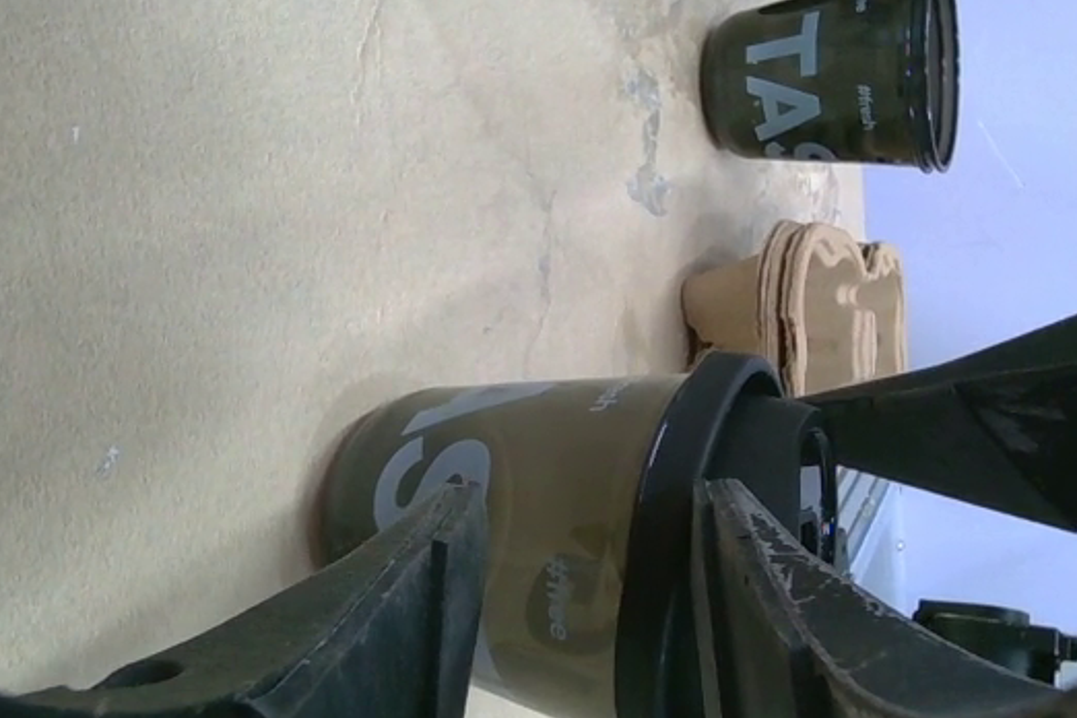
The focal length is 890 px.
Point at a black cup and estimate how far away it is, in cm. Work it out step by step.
Position in the image: (826, 64)
Endpoints: (702, 62), (958, 62)
Size in the image = 958 − 702 = 256 px
Actual size ≈ 11.1 cm
Depth = focal length × actual size / size in the image = 890 × 11.1 / 256 = 38.6 cm
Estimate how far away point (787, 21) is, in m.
0.367
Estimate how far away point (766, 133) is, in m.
0.383
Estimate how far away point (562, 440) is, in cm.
17.5
